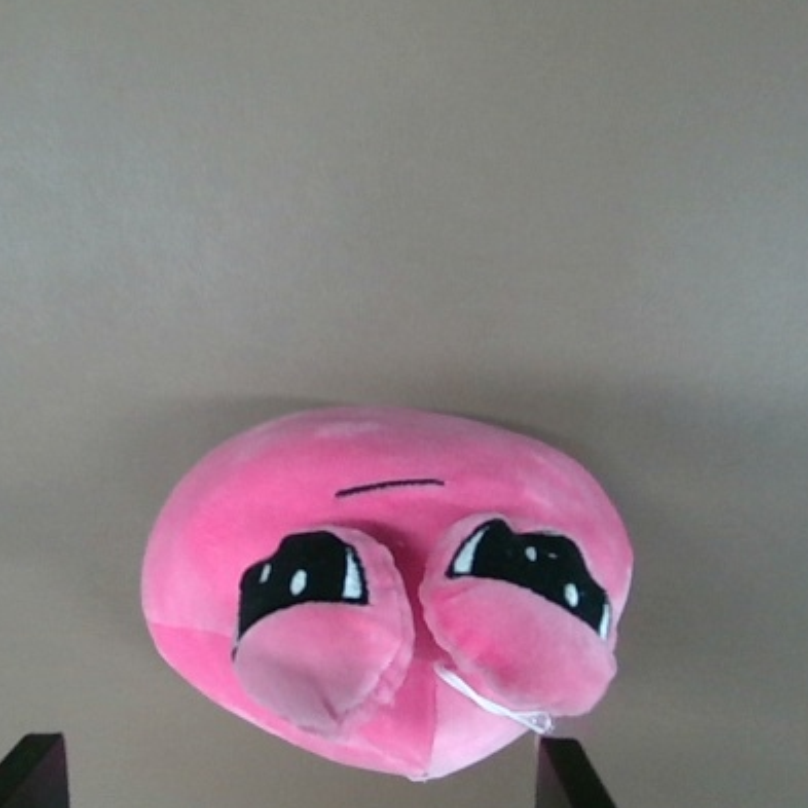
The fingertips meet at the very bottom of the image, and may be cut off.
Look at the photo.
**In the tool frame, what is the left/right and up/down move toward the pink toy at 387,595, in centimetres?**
Right by 2.0 centimetres, then up by 2.8 centimetres.

